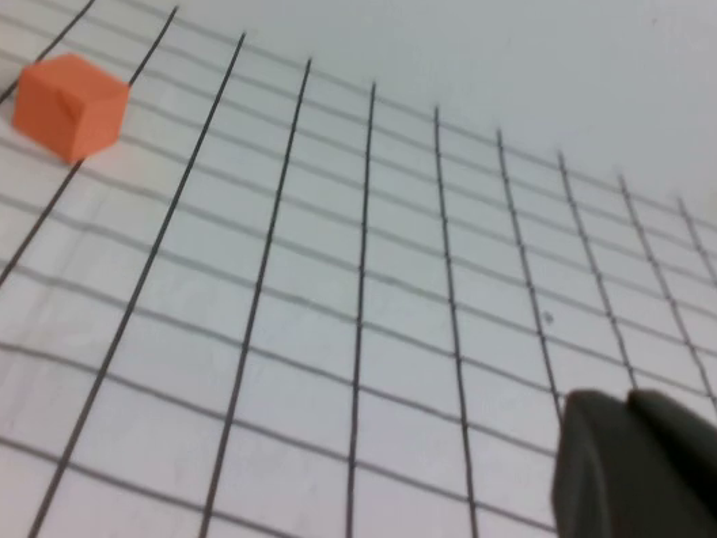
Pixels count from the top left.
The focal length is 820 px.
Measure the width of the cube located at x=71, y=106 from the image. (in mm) 45 mm.
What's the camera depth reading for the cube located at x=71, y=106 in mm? 315 mm.
